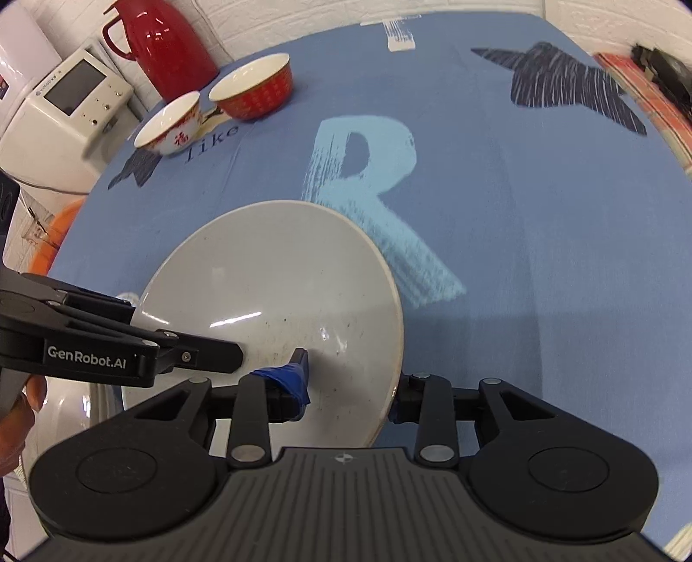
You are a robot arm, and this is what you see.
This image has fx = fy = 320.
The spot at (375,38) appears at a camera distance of 405 mm.
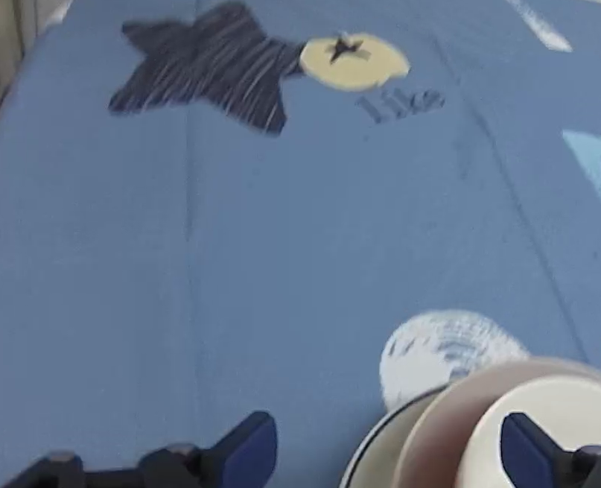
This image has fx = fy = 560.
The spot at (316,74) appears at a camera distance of 492 mm.
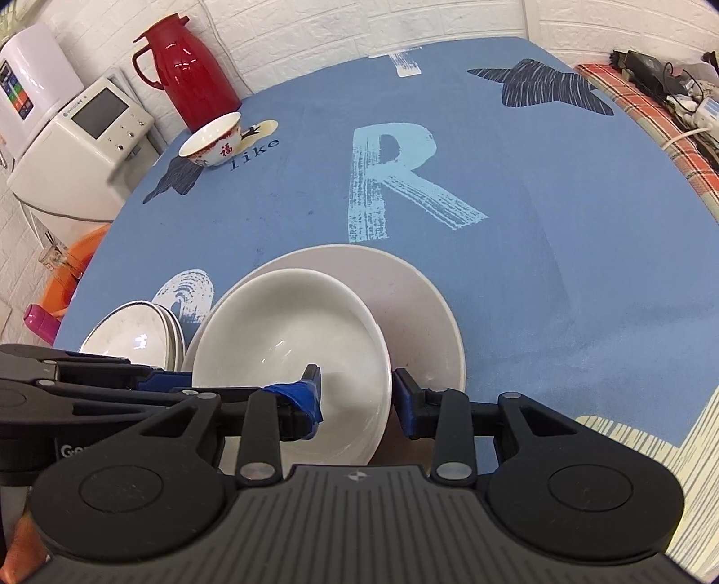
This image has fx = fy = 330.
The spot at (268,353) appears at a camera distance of 163 mm.
